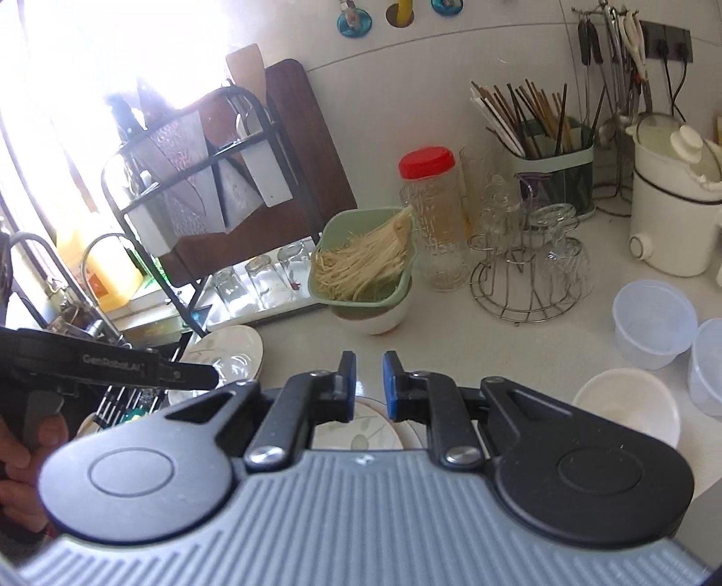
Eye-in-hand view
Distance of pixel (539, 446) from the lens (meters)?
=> 0.053
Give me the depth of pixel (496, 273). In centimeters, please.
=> 47.6
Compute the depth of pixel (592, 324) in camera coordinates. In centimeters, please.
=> 34.8
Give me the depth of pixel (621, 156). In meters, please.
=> 0.484
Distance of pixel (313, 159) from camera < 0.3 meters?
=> no
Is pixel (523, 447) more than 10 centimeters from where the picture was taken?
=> no
